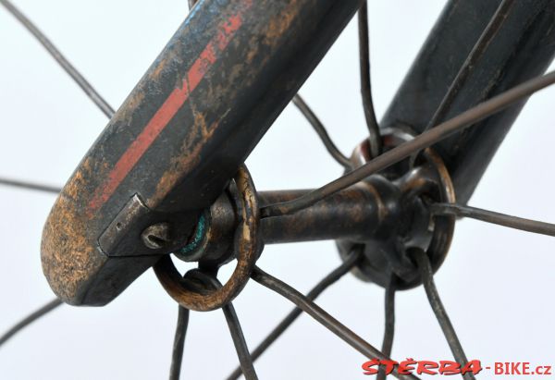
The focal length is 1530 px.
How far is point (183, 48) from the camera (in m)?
0.57
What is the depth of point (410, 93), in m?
0.72
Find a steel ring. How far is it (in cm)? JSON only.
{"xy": [240, 250], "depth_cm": 60.4}
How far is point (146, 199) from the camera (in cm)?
59.0
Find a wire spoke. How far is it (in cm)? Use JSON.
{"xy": [321, 131], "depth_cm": 72.0}
